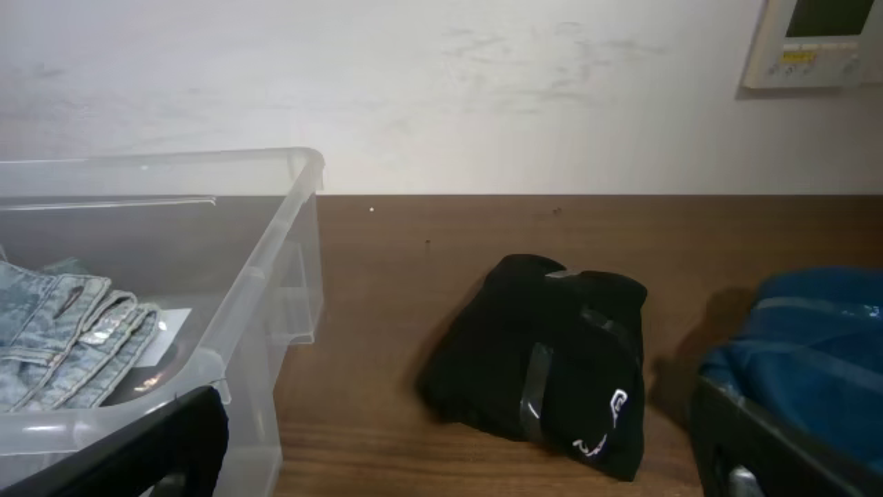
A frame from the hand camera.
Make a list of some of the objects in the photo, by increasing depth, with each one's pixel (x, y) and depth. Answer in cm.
- blue folded clothing: [809, 351]; 27.3 cm
- black folded clothing: [530, 319]; 30.6 cm
- light blue denim garment: [98, 388]; 31.3 cm
- light blue denim garment: [113, 320]; 34.7 cm
- white wall control panel: [798, 43]; 52.3 cm

